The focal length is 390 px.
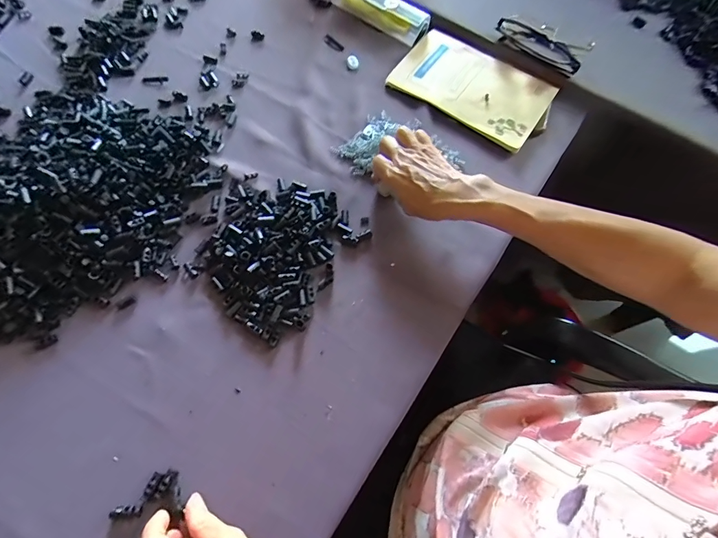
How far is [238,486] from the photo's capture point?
0.346 meters

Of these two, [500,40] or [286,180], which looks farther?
[500,40]

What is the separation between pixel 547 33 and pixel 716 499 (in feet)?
2.050

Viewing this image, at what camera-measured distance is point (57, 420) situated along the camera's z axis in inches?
14.44

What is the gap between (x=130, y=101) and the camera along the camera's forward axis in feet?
1.695

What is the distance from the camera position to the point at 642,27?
633 mm

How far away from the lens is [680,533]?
0.192 m

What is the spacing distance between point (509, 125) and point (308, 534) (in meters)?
0.524

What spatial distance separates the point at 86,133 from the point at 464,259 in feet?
1.483

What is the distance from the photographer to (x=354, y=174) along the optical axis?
488 mm

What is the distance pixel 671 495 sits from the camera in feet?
0.687

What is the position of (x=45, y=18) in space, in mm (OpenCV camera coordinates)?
(-462, -369, 575)

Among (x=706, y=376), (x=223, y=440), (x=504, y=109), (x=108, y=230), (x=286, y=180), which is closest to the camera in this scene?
(x=223, y=440)

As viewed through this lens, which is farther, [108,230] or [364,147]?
[364,147]

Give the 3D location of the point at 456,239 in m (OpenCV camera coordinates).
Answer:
(0.115, -0.035, 0.461)

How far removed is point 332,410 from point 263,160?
1.021ft

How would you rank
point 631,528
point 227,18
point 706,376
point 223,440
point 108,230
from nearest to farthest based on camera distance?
1. point 631,528
2. point 223,440
3. point 108,230
4. point 227,18
5. point 706,376

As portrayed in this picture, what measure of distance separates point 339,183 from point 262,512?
354 mm

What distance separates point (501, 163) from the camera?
53.1 cm

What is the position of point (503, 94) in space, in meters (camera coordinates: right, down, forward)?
(0.201, -0.243, 0.541)

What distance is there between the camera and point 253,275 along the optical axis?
41.4 centimetres

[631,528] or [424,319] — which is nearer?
[631,528]

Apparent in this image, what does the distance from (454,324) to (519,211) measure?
0.434 feet
